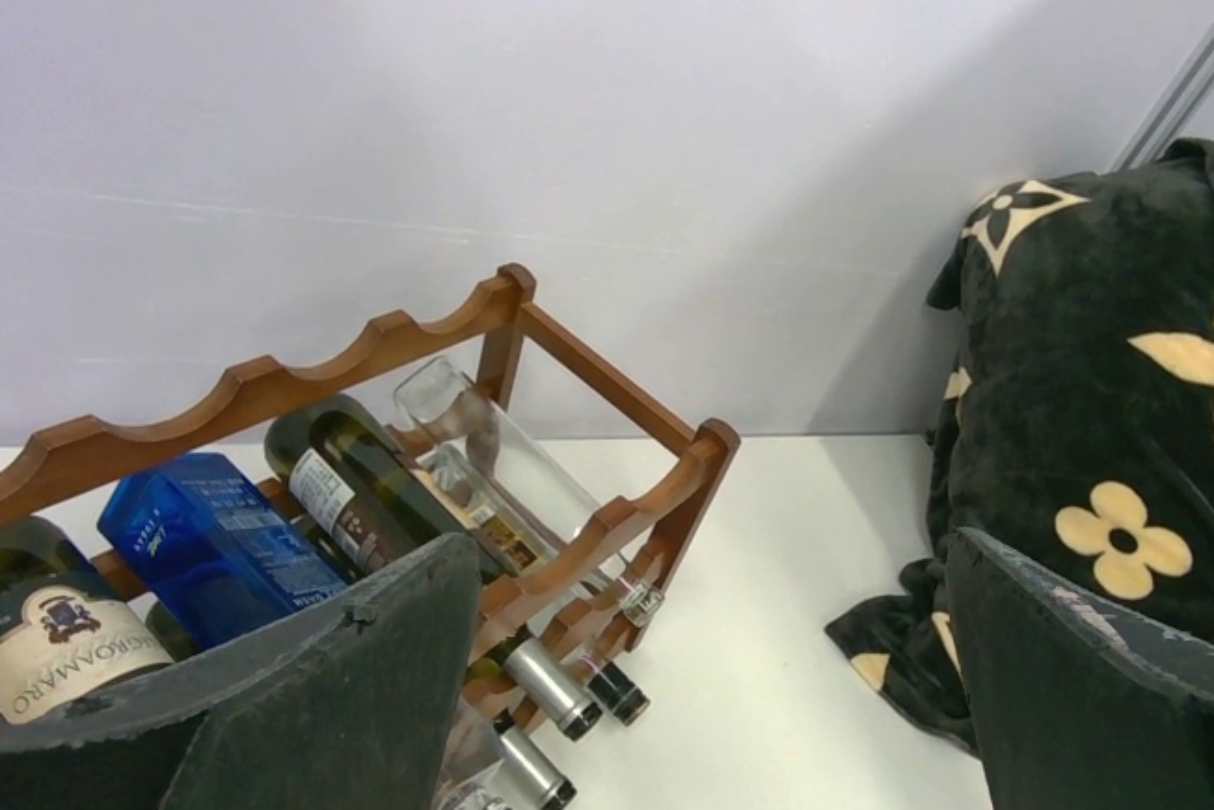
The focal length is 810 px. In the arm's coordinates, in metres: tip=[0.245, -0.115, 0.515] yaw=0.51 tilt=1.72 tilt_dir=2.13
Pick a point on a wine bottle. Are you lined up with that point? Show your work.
Wine bottle: pixel (36, 635)
Where the gripper would land if it went straight down: below the image
Offset right in the image ≈ -0.236 m
Offset up in the image ≈ 0.123 m
Image right, in the arm's axes = (cos(yaw), sin(yaw)) = (cos(0.51), sin(0.51)) = (0.873, 0.488)
Image up, in the arm's axes = (-sin(yaw), cos(yaw)) = (-0.488, 0.873)
Move = offset right × image right + offset up × image up = -0.236 × (0.873, 0.488) + 0.123 × (-0.488, 0.873) = (-0.266, -0.008) m
Goal = tip + move = (0.245, -0.115) + (-0.266, -0.008) = (-0.021, -0.123) m
Distance to move = √((-0.266)² + (-0.008)²) = 0.266 m
Lined up (within 0.02 m)? 0.266 ≥ 0.02, so no
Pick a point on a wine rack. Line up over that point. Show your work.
Wine rack: pixel (84, 453)
Where the gripper would land if it went straight down: below the image
Offset right in the image ≈ -0.241 m
Offset up in the image ≈ 0.189 m
Image right, in the arm's axes = (cos(yaw), sin(yaw)) = (cos(0.51), sin(0.51)) = (0.873, 0.488)
Image up, in the arm's axes = (-sin(yaw), cos(yaw)) = (-0.488, 0.873)
Move = offset right × image right + offset up × image up = -0.241 × (0.873, 0.488) + 0.189 × (-0.488, 0.873) = (-0.303, 0.047) m
Goal = tip + move = (0.245, -0.115) + (-0.303, 0.047) = (-0.058, -0.068) m
Distance to move = √((-0.303)² + 0.047²) = 0.307 m
Lined up before moving (within 0.02 m)? 0.307 ≥ 0.02, so no
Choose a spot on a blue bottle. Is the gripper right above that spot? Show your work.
Blue bottle: pixel (194, 529)
Where the gripper would land if it went straight down: below the image
Offset right in the image ≈ -0.201 m
Offset up in the image ≈ 0.200 m
Image right, in the arm's axes = (cos(yaw), sin(yaw)) = (cos(0.51), sin(0.51)) = (0.873, 0.488)
Image up, in the arm's axes = (-sin(yaw), cos(yaw)) = (-0.488, 0.873)
Move = offset right × image right + offset up × image up = -0.201 × (0.873, 0.488) + 0.200 × (-0.488, 0.873) = (-0.273, 0.077) m
Goal = tip + move = (0.245, -0.115) + (-0.273, 0.077) = (-0.028, -0.038) m
Distance to move = √((-0.273)² + 0.077²) = 0.284 m
Lined up (within 0.02 m)? 0.284 ≥ 0.02, so no
